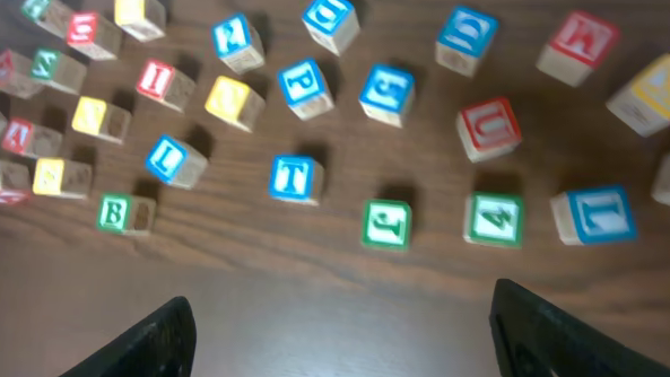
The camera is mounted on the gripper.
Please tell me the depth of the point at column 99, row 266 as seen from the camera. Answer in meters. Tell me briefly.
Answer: Close to 0.326 m.
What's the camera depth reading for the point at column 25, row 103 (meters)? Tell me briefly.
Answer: 0.377 m, roughly.
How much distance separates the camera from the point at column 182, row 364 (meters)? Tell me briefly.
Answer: Roughly 0.091 m.
